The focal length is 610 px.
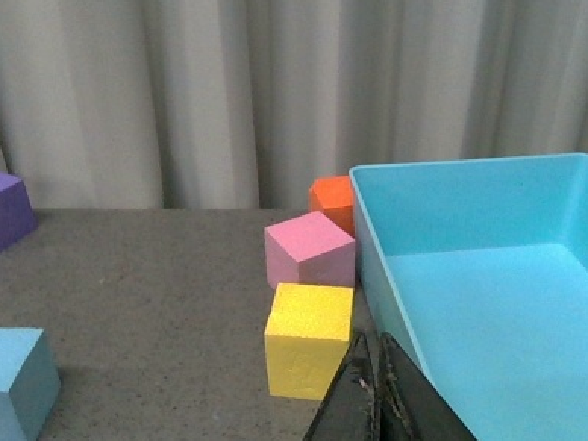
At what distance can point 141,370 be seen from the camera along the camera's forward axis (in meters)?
0.480

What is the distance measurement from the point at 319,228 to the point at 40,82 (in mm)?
337

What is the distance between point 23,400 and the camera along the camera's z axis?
1.317 ft

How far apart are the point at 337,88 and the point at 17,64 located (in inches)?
13.21

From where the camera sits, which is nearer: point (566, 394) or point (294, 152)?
point (566, 394)

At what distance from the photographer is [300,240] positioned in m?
0.520

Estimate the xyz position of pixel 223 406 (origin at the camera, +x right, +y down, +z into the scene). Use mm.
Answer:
(-52, 137, 446)

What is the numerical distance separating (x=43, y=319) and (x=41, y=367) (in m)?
0.118

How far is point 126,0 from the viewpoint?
0.593m

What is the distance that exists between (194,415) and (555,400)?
26.5cm

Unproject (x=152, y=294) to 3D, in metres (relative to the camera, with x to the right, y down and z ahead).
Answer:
(-0.131, 0.069, 0.562)

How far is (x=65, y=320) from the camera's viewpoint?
53.4 centimetres

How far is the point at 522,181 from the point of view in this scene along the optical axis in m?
0.579

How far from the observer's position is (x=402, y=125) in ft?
2.284

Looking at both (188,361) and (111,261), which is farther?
(111,261)

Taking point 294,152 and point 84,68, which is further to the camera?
point 294,152

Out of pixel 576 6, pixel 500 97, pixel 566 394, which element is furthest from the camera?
pixel 500 97

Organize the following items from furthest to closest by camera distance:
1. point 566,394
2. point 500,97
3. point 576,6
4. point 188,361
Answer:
point 500,97 > point 576,6 > point 188,361 > point 566,394

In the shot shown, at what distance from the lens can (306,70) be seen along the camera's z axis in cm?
65.2

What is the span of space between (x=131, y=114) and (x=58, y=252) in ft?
0.534

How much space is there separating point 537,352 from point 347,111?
12.57 inches

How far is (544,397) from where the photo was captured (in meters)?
0.444

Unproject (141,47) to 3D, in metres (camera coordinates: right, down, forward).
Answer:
(-0.158, -0.179, 0.625)
